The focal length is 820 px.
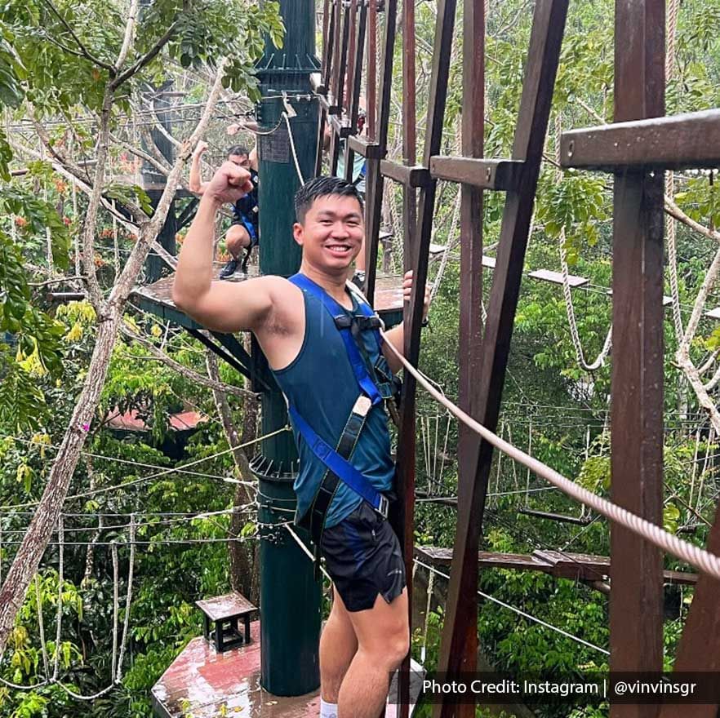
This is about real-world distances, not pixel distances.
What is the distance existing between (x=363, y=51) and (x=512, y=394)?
24.5ft

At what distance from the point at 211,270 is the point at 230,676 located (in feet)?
11.5

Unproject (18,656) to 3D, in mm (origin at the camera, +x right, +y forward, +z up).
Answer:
(-3106, 7434, -2705)

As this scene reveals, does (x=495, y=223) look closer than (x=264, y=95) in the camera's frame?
No

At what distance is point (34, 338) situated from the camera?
3.22m

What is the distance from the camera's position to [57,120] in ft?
32.0

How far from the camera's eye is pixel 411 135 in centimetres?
285

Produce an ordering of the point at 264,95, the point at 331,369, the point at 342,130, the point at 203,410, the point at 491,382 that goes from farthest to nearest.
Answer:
the point at 203,410 > the point at 264,95 > the point at 342,130 > the point at 331,369 > the point at 491,382

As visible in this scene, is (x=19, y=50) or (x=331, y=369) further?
(x=19, y=50)

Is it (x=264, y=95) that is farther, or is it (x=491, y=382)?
(x=264, y=95)

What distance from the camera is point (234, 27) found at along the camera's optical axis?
3.87 meters

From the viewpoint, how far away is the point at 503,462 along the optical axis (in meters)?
9.93

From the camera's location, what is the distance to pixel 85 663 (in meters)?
8.97

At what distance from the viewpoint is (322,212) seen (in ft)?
8.41

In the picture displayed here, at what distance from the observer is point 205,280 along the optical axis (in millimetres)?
2244

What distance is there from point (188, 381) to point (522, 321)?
4.03 m

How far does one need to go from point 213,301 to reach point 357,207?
61 cm

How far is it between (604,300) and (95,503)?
639 cm

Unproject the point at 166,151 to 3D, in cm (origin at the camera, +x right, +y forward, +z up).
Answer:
(-252, 1066, 271)

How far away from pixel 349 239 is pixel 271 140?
6.83 ft

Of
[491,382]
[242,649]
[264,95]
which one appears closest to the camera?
[491,382]

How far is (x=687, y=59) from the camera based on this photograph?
6789 millimetres

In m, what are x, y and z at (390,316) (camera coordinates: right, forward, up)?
(0.15, 4.12, 0.22)
